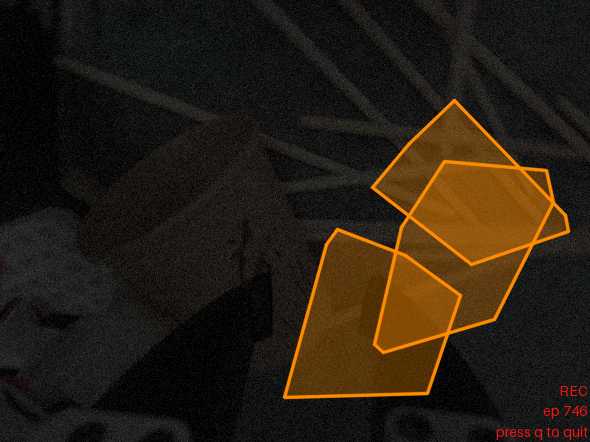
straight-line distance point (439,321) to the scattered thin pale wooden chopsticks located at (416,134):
119 mm
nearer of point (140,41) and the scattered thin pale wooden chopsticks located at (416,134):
point (140,41)
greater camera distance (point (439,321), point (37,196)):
point (439,321)
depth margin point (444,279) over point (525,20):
32 mm
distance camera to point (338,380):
252 mm
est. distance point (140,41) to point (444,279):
195 mm
